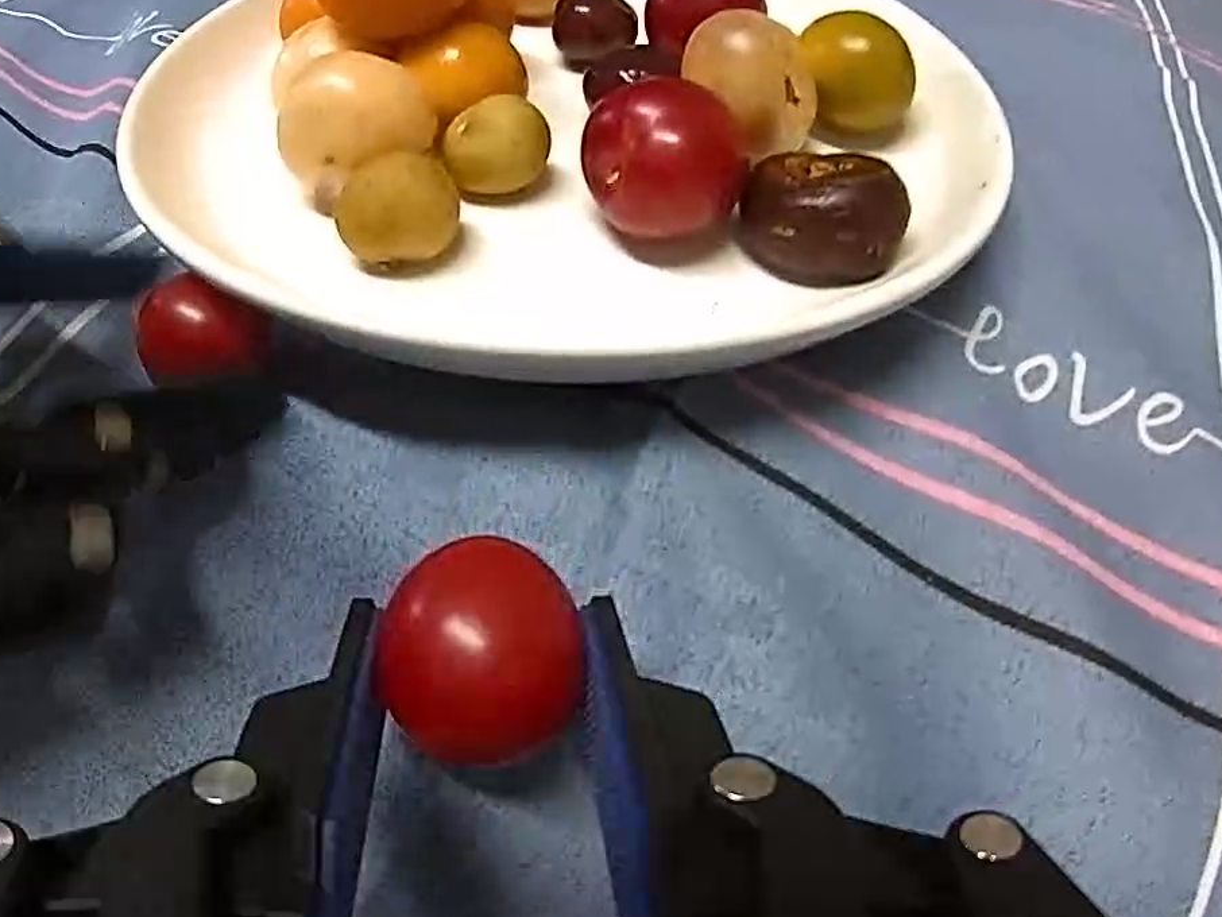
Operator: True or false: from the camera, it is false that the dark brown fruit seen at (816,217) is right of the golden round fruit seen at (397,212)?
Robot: false
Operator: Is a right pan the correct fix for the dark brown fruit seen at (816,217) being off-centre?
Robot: yes
